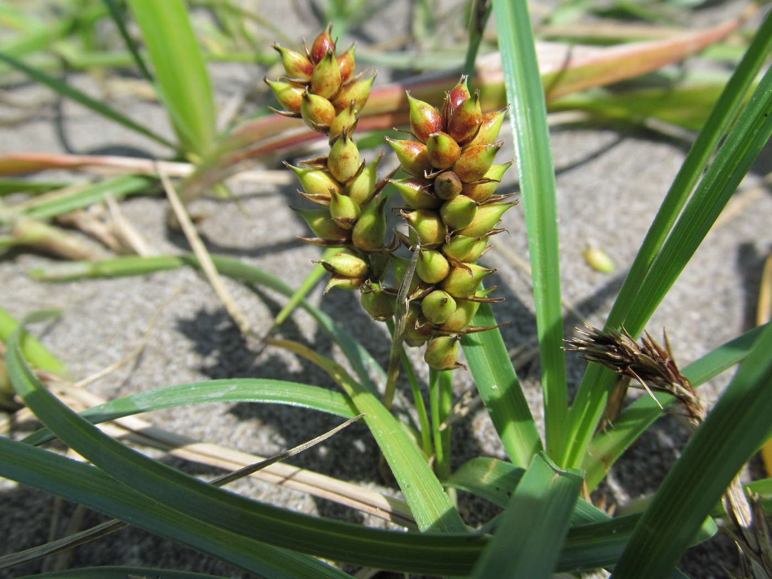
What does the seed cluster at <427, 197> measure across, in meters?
~0.022 m
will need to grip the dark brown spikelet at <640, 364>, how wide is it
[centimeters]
~0.6 cm
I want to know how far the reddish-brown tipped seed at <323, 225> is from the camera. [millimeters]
~64 mm
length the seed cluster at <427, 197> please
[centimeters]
~3.6 cm
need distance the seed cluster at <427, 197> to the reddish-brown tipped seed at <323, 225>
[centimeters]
~1.3 cm
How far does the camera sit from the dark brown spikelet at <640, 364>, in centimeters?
~6.0 cm
